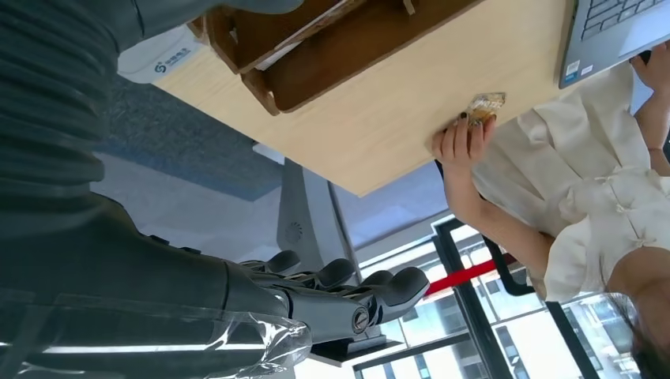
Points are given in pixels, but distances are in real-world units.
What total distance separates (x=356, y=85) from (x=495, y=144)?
19.24 inches

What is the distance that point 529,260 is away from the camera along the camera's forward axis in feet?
2.174

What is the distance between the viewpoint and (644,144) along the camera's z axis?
64.5cm

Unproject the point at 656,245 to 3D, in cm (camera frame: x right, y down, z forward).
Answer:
(56.6, 9.1, 59.1)

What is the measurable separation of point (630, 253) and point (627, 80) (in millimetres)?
329

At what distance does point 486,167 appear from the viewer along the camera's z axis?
72.7 centimetres

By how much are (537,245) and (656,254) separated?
6.97 inches

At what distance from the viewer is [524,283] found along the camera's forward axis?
0.824 meters

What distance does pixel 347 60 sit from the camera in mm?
194

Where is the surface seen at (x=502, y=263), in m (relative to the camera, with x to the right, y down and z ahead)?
(0.423, 0.173, 0.846)

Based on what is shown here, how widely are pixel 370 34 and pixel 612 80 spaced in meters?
0.703

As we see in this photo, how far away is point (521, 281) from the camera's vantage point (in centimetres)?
83.2

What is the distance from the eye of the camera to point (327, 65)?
0.200 m

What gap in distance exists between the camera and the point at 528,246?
2.153ft

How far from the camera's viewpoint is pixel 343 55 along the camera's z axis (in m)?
0.196

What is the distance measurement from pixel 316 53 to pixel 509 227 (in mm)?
597

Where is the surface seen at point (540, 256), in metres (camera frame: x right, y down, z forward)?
(0.399, 0.120, 0.651)
